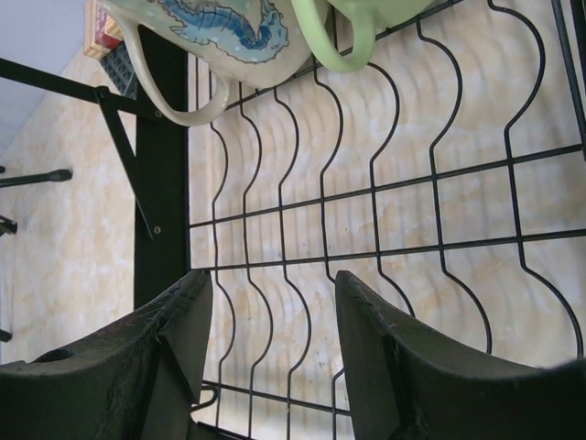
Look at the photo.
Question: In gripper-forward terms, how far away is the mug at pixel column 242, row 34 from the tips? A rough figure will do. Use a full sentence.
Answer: Along where the gripper points, the separation between its tips and the mug at pixel column 242, row 34 is 6 inches.

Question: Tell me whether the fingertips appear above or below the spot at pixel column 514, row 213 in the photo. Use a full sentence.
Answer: The fingertips appear below the spot at pixel column 514, row 213 in the photo.

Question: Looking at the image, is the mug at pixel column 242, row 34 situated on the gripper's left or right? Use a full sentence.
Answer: From the hand's current position, the mug at pixel column 242, row 34 is to the left.

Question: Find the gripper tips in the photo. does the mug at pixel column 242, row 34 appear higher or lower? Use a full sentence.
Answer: The mug at pixel column 242, row 34 is higher in the photo.

